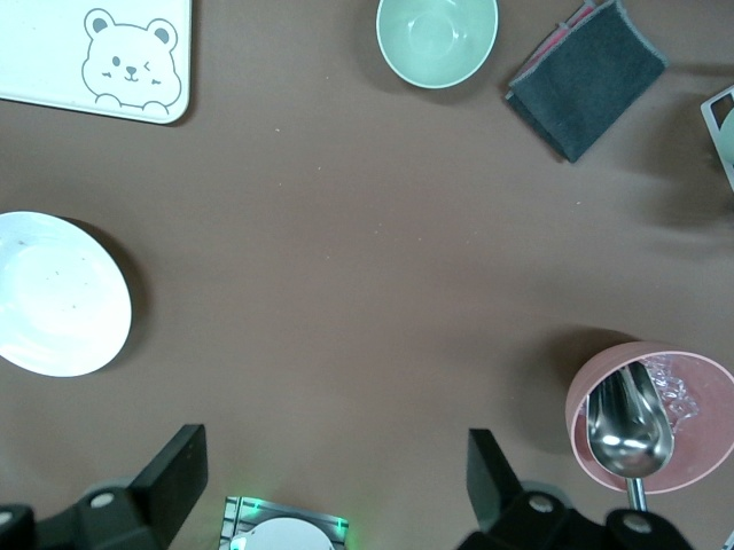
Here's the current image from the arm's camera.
### How far does the camera sit from the plate @ column 52, row 292? (Use "NOT_FOUND" if it's out of view.)
about 59.0 cm

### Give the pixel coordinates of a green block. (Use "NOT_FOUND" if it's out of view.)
NOT_FOUND

